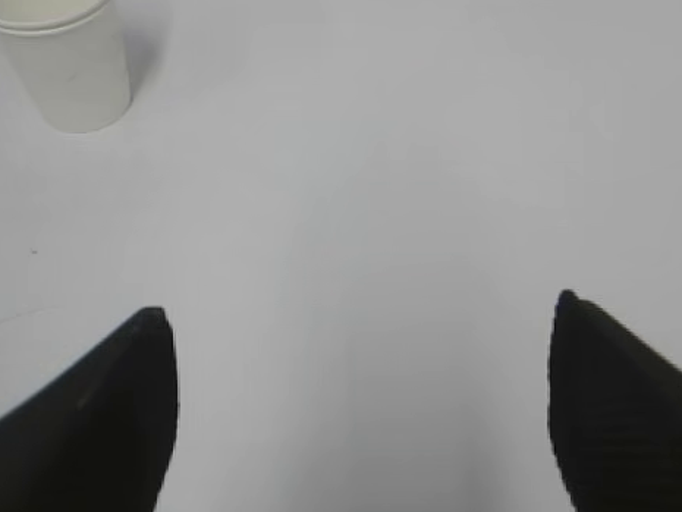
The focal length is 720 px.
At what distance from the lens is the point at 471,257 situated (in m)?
0.394

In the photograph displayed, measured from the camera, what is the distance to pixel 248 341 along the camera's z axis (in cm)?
36.5

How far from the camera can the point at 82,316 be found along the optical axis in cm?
37.1

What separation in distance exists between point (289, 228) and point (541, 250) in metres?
0.141

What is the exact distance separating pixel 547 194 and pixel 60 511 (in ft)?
1.230

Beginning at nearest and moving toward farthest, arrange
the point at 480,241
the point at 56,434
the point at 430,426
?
the point at 56,434 < the point at 430,426 < the point at 480,241

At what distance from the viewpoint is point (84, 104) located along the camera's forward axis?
0.414m

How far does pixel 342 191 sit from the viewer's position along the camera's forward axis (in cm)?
41.7

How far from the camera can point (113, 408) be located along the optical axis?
0.096 metres

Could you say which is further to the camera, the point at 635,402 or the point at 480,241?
the point at 480,241

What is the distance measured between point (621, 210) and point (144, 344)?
0.361 m

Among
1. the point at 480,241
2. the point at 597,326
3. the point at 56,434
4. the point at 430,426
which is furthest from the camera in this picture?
the point at 480,241

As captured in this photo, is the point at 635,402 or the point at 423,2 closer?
the point at 635,402

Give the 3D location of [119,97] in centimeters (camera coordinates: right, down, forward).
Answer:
(-13.2, -9.5, 43.0)

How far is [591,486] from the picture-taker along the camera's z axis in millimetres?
104

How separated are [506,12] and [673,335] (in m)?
0.263

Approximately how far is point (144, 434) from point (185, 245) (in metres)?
0.295

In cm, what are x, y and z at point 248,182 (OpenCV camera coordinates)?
(-5.4, -4.3, 41.9)

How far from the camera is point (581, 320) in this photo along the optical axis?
0.111 metres

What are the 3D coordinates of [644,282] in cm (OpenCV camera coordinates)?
(16.4, 1.4, 38.6)

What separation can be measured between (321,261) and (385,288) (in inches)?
1.47

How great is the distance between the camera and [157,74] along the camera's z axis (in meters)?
0.466

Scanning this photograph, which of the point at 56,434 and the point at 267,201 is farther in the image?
the point at 267,201
